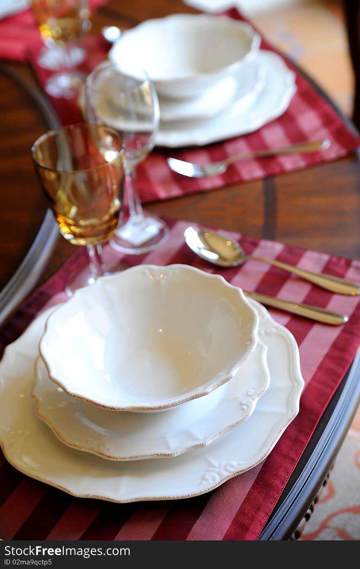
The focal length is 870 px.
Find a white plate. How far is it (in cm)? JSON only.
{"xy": [152, 425], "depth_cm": 68.7}
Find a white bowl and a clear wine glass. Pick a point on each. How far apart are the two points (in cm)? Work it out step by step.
White bowl: at (148, 338), depth ≈ 74.3 cm
Clear wine glass: at (139, 131), depth ≈ 91.5 cm
Gap across the image ≈ 20.9 cm
Depth gap = 91.5 - 74.3 = 17.2 cm
Distance = √(gap across the image² + depth gap²) = √(20.9² + 17.2²) = 27.1 cm
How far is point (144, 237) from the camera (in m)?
0.91
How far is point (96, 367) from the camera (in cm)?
71.3
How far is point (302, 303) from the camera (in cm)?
80.7
